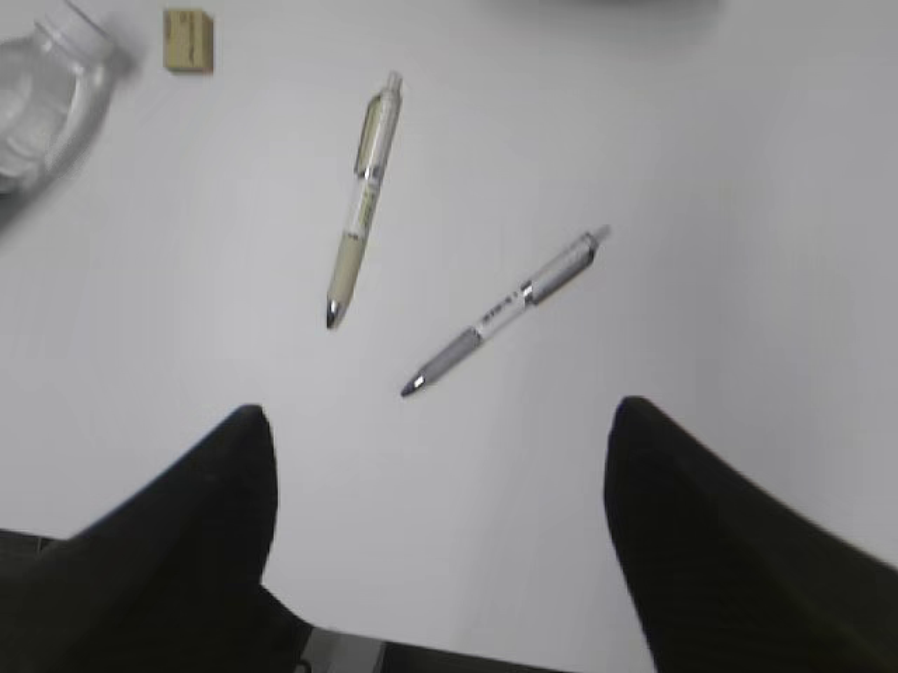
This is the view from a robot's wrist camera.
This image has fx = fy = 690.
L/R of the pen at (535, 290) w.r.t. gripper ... right
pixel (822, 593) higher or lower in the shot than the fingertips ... lower
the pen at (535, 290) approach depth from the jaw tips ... 23.8 cm
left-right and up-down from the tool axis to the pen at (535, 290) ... right: 5.3 cm, then down: 7.0 cm
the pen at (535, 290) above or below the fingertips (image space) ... above
